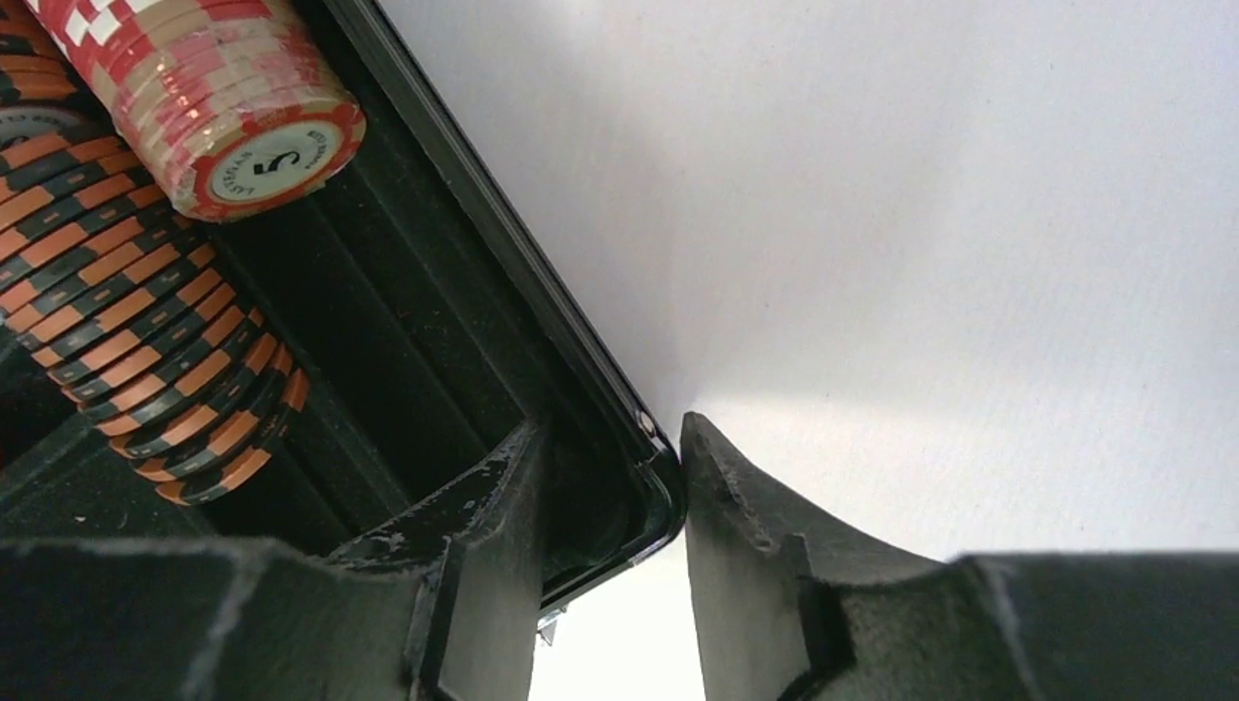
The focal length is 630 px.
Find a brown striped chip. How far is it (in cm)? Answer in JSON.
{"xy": [195, 489], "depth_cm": 12.5}
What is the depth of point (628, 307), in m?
0.156
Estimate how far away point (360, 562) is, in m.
0.066
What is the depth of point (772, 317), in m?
0.156
